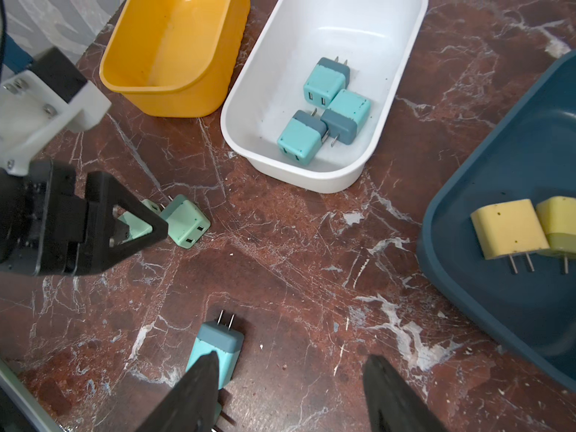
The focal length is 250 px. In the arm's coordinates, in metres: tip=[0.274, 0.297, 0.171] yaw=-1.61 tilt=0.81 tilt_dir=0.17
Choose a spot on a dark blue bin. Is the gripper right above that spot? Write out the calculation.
Dark blue bin: pixel (556, 346)
Going straight down, the gripper lands at: (325, 334)
Offset right in the image: about 0.191 m
Offset up in the image: about -0.004 m
Image right, in the arm's axes = (cos(yaw), sin(yaw)) = (cos(-1.61), sin(-1.61)) = (-0.039, -0.999)
Image up, in the arm's axes = (-sin(yaw), cos(yaw)) = (0.999, -0.039)
Move = offset right * image right + offset up * image up = 0.191 * (-0.039, -0.999) + (-0.004) * (0.999, -0.039) = (-0.011, -0.191) m
Target = tip + move = (0.274, 0.297) + (-0.011, -0.191) = (0.263, 0.106) m
Distance to move = sqrt((-0.011)^2 + (-0.191)^2) = 0.191 m
Lined up (within 0.02 m)? 0.191 >= 0.02, so no
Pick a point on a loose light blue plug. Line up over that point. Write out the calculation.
Loose light blue plug: pixel (228, 346)
Going straight down, the gripper lands at: (325, 334)
Offset right in the image: about -0.088 m
Offset up in the image: about -0.009 m
Image right, in the arm's axes = (cos(yaw), sin(yaw)) = (cos(-1.61), sin(-1.61)) = (-0.039, -0.999)
Image up, in the arm's axes = (-sin(yaw), cos(yaw)) = (0.999, -0.039)
Move = offset right * image right + offset up * image up = -0.088 * (-0.039, -0.999) + (-0.009) * (0.999, -0.039) = (-0.006, 0.088) m
Target = tip + move = (0.274, 0.297) + (-0.006, 0.088) = (0.268, 0.385) m
Distance to move = sqrt((-0.006)^2 + 0.088^2) = 0.088 m
Lined up to begin with (within 0.02 m)? 0.088 >= 0.02, so no
